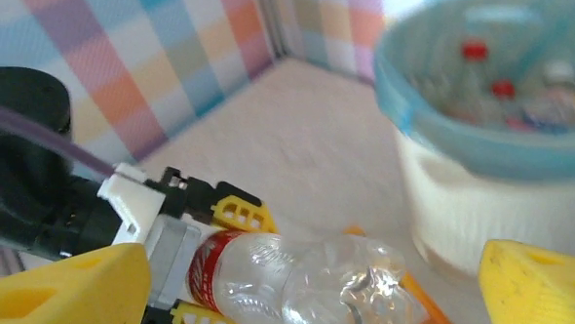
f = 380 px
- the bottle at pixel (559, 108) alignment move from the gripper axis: 11 in right / 4 in down
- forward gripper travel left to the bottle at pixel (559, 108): 12 in
